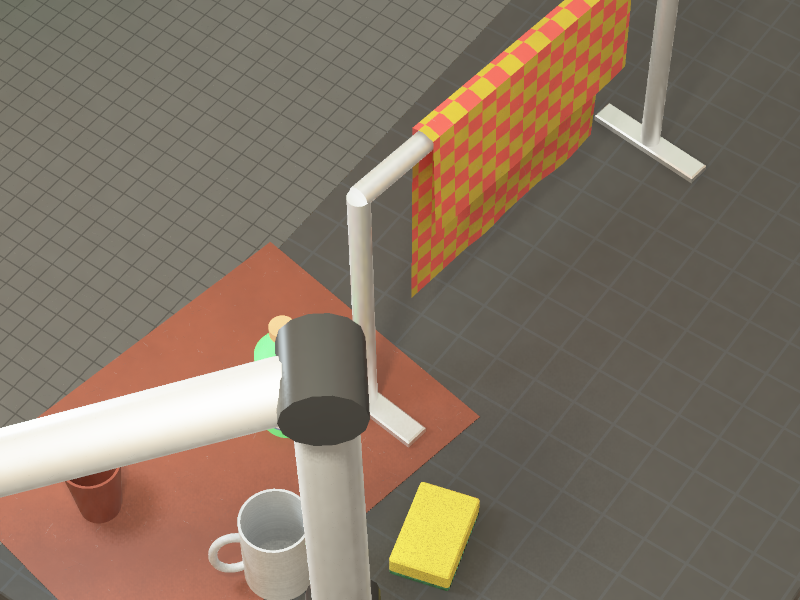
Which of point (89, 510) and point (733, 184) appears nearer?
point (89, 510)

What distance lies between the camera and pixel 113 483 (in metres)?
2.37

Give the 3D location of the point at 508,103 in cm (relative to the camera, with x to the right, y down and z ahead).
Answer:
(11.9, -21.5, 232.0)

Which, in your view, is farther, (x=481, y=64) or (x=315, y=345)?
(x=481, y=64)

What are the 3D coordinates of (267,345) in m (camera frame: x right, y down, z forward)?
(-0.149, 0.051, 2.389)

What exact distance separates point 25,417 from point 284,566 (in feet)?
4.39

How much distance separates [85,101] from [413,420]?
1.66m

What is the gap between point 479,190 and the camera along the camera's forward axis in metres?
2.38

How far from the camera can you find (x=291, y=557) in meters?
2.30

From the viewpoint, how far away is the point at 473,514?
7.866 feet

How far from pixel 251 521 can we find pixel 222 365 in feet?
0.88

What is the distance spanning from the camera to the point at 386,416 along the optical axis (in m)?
2.50

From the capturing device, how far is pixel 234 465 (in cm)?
247.3

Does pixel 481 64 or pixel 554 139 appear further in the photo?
pixel 481 64

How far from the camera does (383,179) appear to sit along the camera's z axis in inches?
87.03

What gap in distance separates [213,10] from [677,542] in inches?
78.55

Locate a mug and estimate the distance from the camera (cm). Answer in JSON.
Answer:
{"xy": [269, 530], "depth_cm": 238.9}

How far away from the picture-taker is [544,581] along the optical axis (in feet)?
7.81
